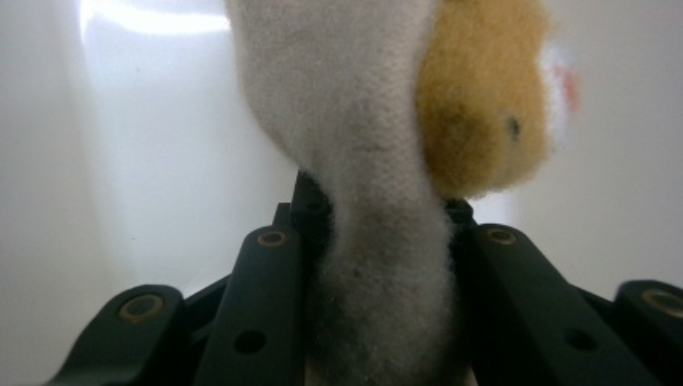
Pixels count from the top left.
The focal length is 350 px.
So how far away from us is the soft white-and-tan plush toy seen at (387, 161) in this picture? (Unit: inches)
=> In this image, the depth of the soft white-and-tan plush toy seen at (387, 161) is roughly 2.7 inches.
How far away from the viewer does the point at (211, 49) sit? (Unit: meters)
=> Looking through the camera, the point at (211, 49) is about 0.145 meters away.
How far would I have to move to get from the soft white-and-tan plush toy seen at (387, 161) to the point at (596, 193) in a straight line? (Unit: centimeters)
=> The 3D distance between the soft white-and-tan plush toy seen at (387, 161) and the point at (596, 193) comes to 18.3 centimeters.
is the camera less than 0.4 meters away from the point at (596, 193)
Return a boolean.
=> true
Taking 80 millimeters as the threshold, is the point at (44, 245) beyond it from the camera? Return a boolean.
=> true
